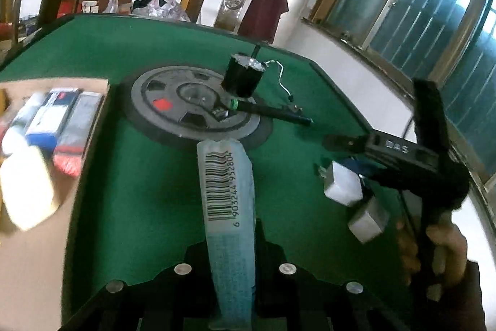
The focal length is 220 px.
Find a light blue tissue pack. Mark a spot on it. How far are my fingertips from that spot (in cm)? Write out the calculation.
Where the fingertips would meet: pixel (231, 229), depth ≈ 13.1 cm
Light blue tissue pack: pixel (227, 200), depth ≈ 7.6 cm
Forward = object depth - fingertip depth = 7.6 - 13.1 = -5.5 cm
Right of the fingertips ≈ -0.1 cm
Down from the fingertips ≈ -2.5 cm
Total distance = √(forward² + right² + down²) = √((-5.5)² + (-0.1)² + (-2.5)²) = 6.0 cm
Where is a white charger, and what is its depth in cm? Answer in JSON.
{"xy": [341, 182], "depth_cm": 24.8}
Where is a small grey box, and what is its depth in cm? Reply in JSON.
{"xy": [368, 223], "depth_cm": 21.2}
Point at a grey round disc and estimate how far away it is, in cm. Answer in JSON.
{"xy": [191, 107], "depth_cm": 27.9}
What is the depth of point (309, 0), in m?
1.448
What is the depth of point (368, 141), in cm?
17.1
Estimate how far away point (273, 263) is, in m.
0.084
